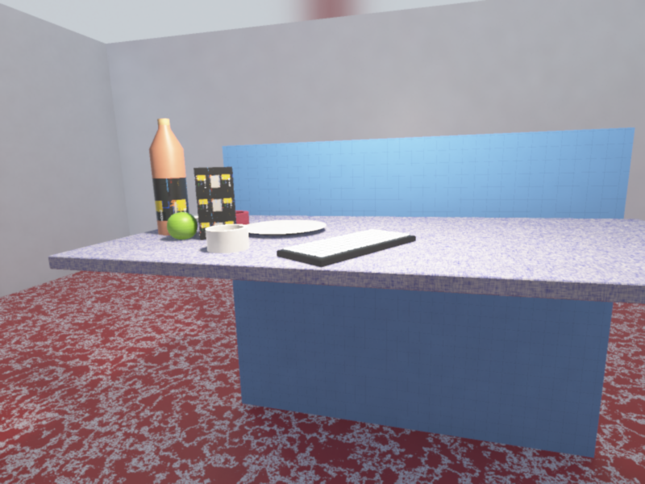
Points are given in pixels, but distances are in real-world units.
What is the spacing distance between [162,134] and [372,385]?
1.205m

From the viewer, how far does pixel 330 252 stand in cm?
73.8

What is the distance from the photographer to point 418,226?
110.4 cm

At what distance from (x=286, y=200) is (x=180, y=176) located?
1.732ft

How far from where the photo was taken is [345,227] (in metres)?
1.112

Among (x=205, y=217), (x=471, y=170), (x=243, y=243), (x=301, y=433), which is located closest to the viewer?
(x=243, y=243)

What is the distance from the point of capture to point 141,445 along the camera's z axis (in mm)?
1528

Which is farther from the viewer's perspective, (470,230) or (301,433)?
(301,433)

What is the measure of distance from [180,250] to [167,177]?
0.275 meters

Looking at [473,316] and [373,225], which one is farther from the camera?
[473,316]

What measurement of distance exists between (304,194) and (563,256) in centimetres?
95.9

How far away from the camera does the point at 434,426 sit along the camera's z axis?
5.066 feet

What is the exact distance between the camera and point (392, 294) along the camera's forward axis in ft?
4.876

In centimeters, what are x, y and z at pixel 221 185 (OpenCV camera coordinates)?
(-25.2, -14.2, 97.1)

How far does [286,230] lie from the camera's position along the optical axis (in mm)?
1075

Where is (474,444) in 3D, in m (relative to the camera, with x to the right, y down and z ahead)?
(0.579, 0.769, 1.485)

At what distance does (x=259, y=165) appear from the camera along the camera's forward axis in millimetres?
1531
